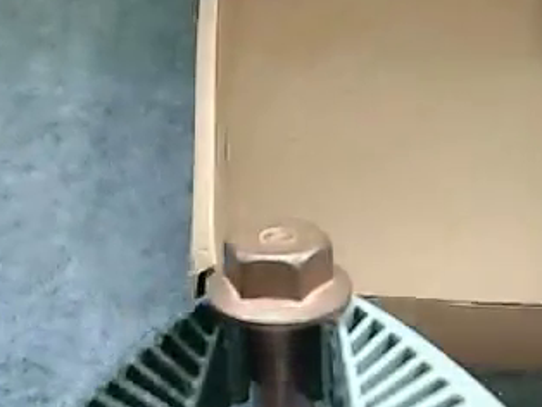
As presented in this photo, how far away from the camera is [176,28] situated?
347 millimetres

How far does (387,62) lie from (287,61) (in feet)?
0.14

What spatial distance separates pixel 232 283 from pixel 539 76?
248 millimetres

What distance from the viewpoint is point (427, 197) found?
29.9cm

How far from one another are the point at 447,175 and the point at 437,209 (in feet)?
0.06

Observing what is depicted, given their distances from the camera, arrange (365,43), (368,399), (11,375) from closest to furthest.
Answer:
(368,399) < (11,375) < (365,43)

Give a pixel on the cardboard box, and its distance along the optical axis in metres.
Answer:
(478, 119), 0.318 metres

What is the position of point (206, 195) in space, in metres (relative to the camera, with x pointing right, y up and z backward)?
(-0.019, 0.002, -0.224)

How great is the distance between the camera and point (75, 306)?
0.28m

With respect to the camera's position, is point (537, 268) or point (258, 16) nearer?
point (537, 268)

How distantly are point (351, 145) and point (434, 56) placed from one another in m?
0.06

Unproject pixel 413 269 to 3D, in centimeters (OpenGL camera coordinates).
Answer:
(5.2, -2.4, -28.2)

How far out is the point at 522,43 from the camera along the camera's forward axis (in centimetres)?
34.0

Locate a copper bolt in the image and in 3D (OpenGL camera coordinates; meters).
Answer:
[277,344], at (0.001, -0.021, -0.119)

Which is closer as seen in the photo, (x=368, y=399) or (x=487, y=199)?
(x=368, y=399)

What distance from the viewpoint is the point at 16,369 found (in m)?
0.27

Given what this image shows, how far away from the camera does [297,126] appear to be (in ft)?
1.04

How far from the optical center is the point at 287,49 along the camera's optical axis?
13.37 inches

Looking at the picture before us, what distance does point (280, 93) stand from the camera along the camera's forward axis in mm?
328
